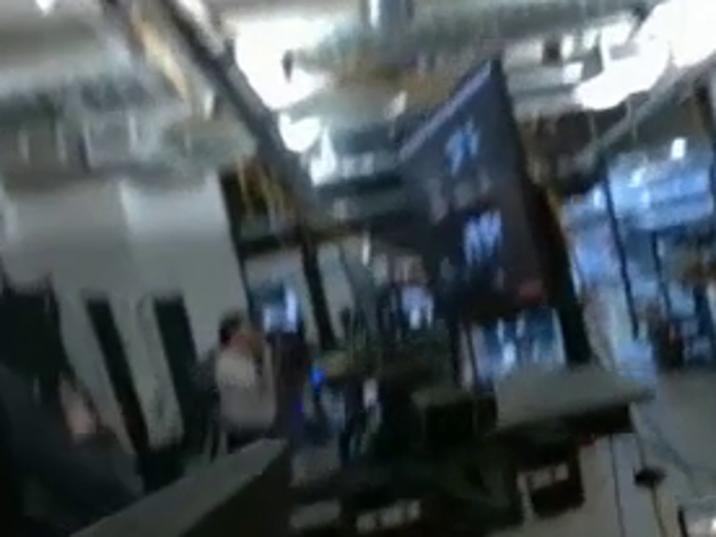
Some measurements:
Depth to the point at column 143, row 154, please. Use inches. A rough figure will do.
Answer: Close to 188 inches.
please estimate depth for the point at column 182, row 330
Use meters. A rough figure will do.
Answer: It's 4.70 meters away.
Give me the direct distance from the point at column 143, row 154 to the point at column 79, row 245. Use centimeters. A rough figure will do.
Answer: Looks like 59 centimeters.
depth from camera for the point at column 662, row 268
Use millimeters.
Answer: I'd estimate 4665 millimeters.
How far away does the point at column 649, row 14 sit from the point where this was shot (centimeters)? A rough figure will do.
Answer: Estimated at 449 centimeters.
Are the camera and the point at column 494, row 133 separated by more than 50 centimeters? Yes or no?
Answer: Yes
